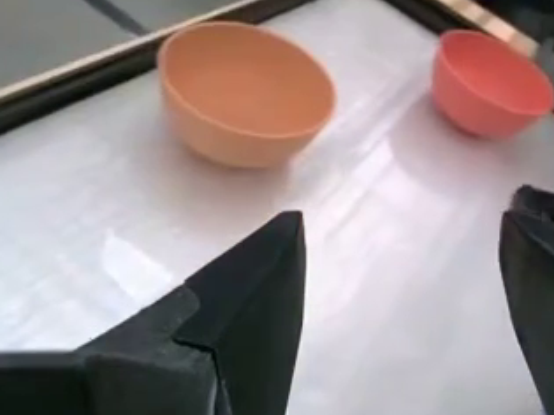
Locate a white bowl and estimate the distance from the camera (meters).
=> I can't tell, because I don't see any white bowl.
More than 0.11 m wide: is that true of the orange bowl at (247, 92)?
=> Yes.
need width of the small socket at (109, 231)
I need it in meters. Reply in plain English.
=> I'd need a view that shows the small socket, and this one doesn't.
